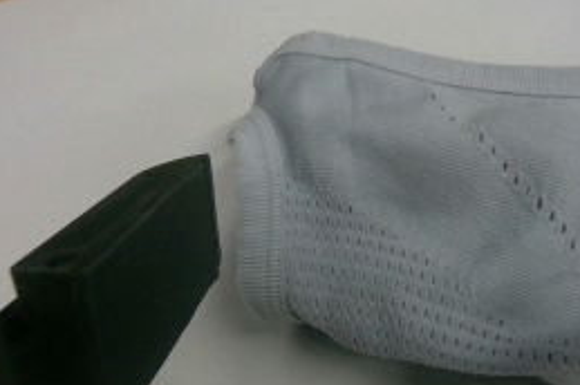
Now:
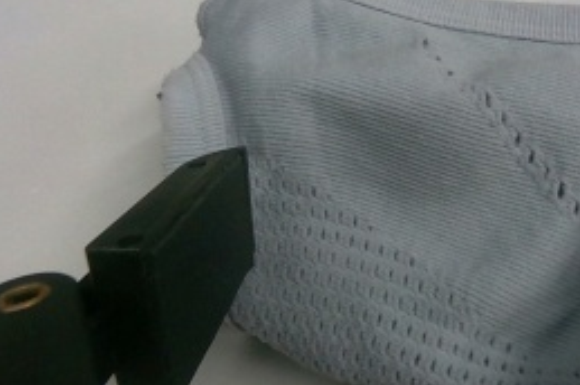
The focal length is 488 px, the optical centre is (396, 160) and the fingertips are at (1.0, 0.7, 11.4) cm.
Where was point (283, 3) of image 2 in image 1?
[323, 69]
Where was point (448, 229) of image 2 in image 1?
[454, 236]
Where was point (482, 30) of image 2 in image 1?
[476, 86]
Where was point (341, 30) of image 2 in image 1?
[368, 88]
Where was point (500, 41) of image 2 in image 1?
[490, 94]
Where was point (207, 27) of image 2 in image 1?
[263, 88]
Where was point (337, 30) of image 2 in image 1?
[365, 88]
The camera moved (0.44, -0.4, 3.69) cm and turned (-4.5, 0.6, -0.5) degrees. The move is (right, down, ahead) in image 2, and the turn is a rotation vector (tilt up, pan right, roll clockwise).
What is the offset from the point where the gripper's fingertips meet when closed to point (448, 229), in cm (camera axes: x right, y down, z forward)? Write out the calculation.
In image 1: (454, 236)
Lens distortion: small
With the camera's turn undone = (454, 236) rotated by (4.5, -0.6, 0.5) degrees = (448, 198)
Parallax in y = 198 - 229 = -31 px
Pixels from centre = 198 - 160 = 38 px
Depth = (focal length * move down - pixels from centre * move ahead) / parallax = (488 * (-0.4) - 38 * 3.69) / (-31) = (-195.2 - 140.22) / (-31) = -335.42 / (-31) = 10.8 cm
Right of the camera = (x - centre x) * depth / focal length = (448 - 396) * 10.8 / 488 = 1.2 cm
Down from the camera = (y - centre y) * depth / focal length = (229 - 160) * 10.8 / 488 = 1.5 cm
Offset = (right, down, depth) - fingertips = (1.2, 1.5, 10.8) - (1.0, 0.7, 11.4) = (0.2, 0.8, -0.6) cm
Is that point where the fingertips would close? yes
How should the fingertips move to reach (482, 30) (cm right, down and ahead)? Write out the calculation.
In image 1: (476, 86)
Lens distortion: small, but there's too little parallax to triangulate reliably
Depth by eye ~ 12.1 cm
Right of the camera = (x - centre x) * depth / focal length = (482 - 396) * 12.1 / 488 = 2.1 cm
Down from the camera = (y - centre y) * depth / focal length = (30 - 160) * 12.1 / 488 = -3.2 cm
Offset = (right, down, depth) - fingertips = (2.1, -3.2, 12.1) - (1.0, 0.7, 11.4) = (1.1, -3.9, 0.7) cm
Is that point where the fingertips would close? no
